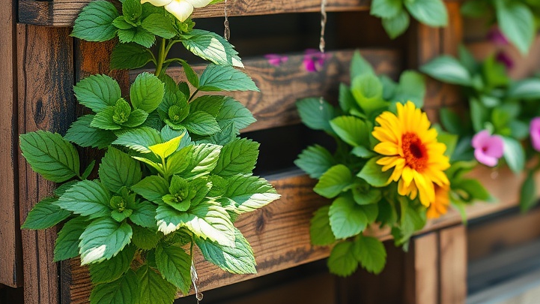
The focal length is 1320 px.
how far behind point <52, 157>, depth-wise, is the yellow sunflower at <411, 152> (m)? Round it. Digits only. Answer: 0.2
Please identify which of the leafy plant at <149, 162> and point <416, 55> is nearest the camera. Answer: leafy plant at <149, 162>
Quick one: point <114, 6> nearer the lens than point <410, 53>? Answer yes or no. Answer: Yes
I need the actual distance from the leafy plant at <149, 162> to the yellow sunflower at <411, 152>, not the on-screen one. Report lengths in m. Round it. Digits only. Answer: 0.3
Please determine how far apart point <114, 6> and point <416, 55> are. Report lengths in m. Round it. Digits only. Answer: 0.4
